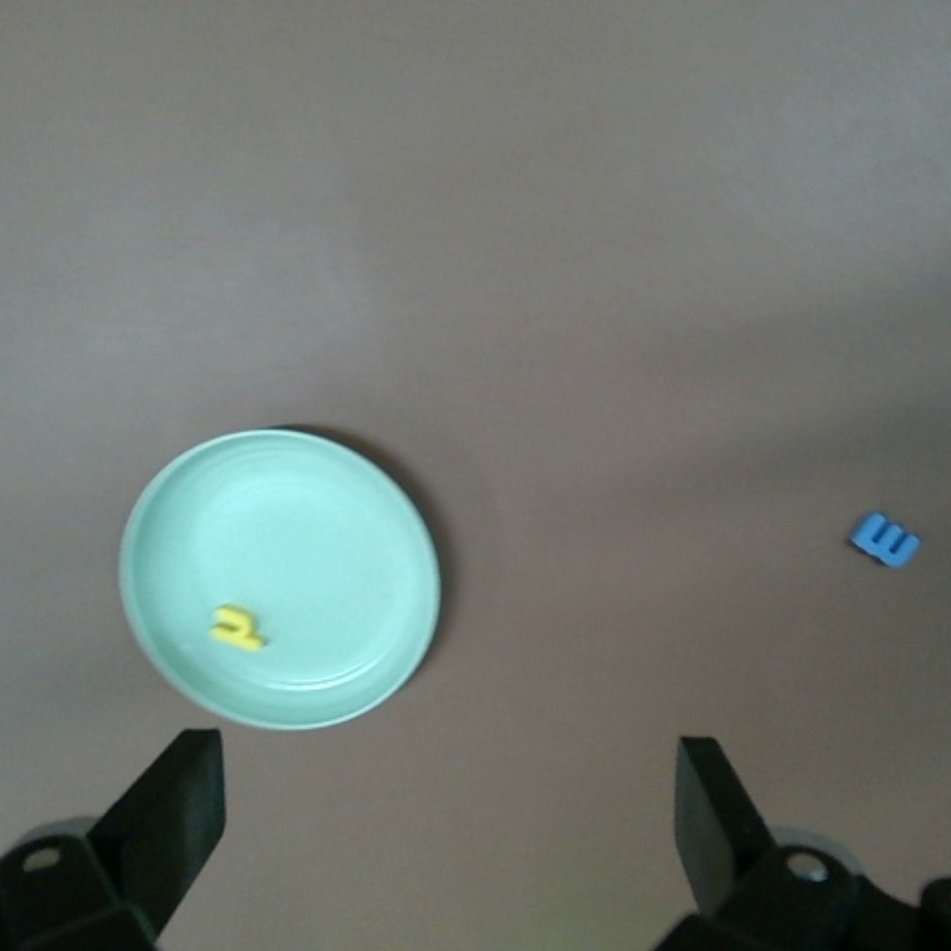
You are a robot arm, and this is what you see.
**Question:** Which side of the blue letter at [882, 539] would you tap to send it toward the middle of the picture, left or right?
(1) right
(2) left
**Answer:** 1

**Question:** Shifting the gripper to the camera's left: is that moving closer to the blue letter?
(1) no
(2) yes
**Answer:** 1

